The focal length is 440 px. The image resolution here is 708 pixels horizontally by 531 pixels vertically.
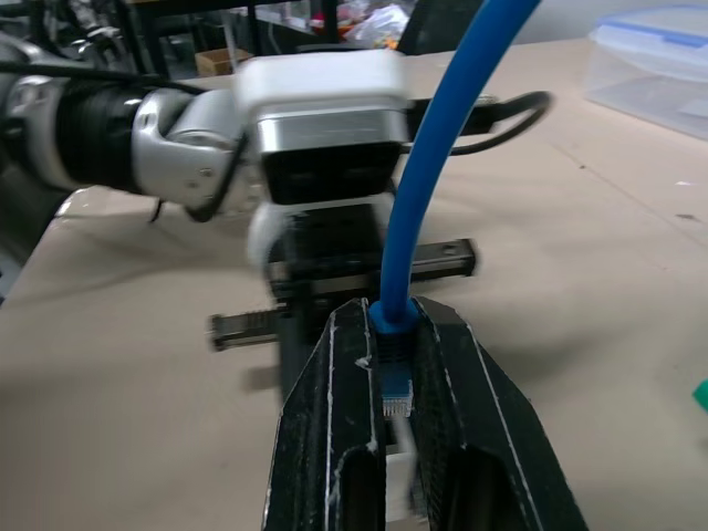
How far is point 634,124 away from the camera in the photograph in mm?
375

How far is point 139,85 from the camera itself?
0.216m

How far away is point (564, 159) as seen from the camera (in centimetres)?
32.6

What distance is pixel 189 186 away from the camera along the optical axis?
0.217 m

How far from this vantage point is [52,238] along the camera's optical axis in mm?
274

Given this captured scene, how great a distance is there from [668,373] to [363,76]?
0.162m

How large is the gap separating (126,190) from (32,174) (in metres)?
0.046

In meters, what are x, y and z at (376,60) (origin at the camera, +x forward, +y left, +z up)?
(0.122, -0.008, 0.058)

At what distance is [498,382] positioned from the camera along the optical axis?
6.7 cm

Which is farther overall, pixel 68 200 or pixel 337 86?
pixel 68 200

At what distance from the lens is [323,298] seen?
0.495 ft

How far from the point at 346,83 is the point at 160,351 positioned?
139mm

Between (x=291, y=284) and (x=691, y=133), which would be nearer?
(x=291, y=284)

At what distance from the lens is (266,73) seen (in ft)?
0.388

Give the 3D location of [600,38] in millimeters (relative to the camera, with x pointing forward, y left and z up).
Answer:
(382, -223, 202)

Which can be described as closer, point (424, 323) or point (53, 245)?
point (424, 323)

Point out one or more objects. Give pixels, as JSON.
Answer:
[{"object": "blue cable", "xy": [426, 178]}]
